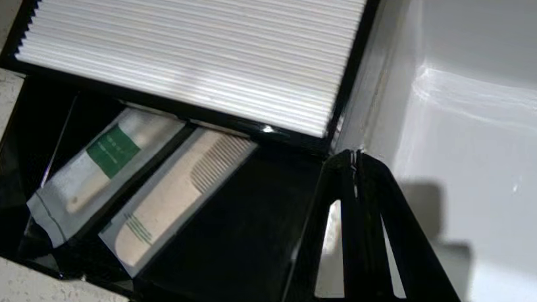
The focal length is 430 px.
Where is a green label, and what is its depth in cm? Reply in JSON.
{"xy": [112, 149], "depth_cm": 27.1}
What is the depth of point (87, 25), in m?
0.248
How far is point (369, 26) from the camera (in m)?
0.217
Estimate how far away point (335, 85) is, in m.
0.211
